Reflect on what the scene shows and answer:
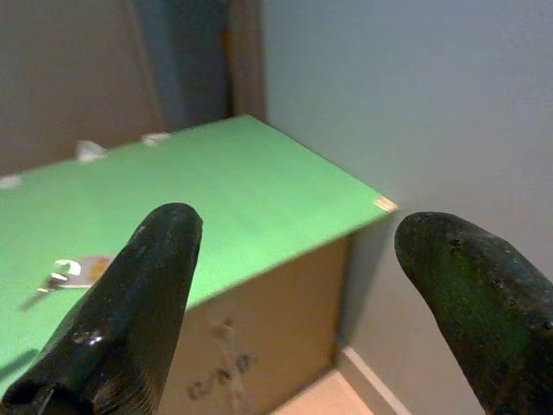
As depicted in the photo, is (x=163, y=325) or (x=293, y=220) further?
(x=293, y=220)

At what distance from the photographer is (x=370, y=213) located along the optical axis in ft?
1.595

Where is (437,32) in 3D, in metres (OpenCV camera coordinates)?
(0.171, -0.181, 0.372)

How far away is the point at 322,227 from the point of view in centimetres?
46.6

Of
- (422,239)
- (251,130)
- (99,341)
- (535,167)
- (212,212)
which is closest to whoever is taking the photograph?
(99,341)

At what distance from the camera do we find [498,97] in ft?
1.120

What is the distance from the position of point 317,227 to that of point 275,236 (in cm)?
5.8

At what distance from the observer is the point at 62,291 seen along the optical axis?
0.399 m

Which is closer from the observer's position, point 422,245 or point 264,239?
point 422,245

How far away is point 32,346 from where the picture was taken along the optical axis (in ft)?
1.128

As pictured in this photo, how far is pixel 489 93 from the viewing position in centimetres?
34.6

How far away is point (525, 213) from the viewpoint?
0.354 m

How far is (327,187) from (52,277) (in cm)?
38.6

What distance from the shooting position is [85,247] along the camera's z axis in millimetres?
461

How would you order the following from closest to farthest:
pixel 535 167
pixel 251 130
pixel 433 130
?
pixel 535 167 < pixel 433 130 < pixel 251 130

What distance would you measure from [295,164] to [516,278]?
55.6 centimetres

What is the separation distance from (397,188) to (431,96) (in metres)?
0.138

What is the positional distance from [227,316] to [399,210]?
28.1cm

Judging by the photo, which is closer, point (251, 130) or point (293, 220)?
point (293, 220)

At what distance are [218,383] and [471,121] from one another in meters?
0.522

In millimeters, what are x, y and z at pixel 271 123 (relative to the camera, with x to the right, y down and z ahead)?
(-10, -177, 780)

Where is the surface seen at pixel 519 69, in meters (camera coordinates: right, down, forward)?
(0.220, -0.121, 0.317)

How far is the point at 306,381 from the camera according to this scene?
2.709ft
